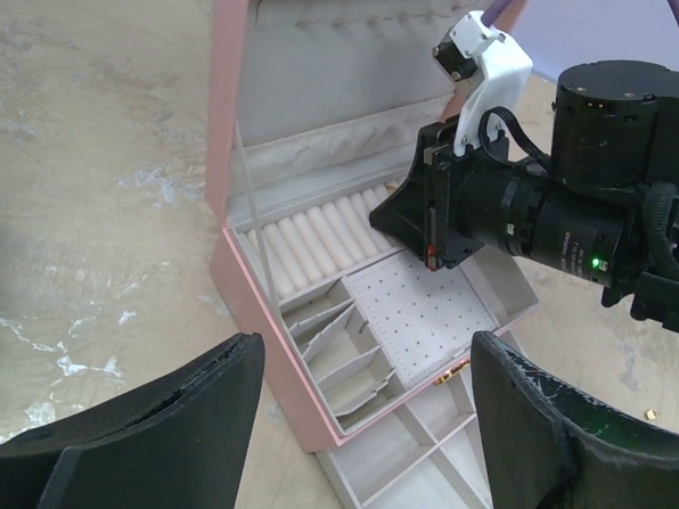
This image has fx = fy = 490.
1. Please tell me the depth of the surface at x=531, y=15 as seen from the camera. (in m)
0.671 metres.
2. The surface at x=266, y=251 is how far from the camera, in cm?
It's 36.9 centimetres away.
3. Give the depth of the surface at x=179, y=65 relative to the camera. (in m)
0.493 metres.
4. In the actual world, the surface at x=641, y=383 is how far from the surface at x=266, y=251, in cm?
Around 47.4 centimetres.
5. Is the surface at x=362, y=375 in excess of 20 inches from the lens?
no
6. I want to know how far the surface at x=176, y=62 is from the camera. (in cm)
Its depth is about 49.3 centimetres.
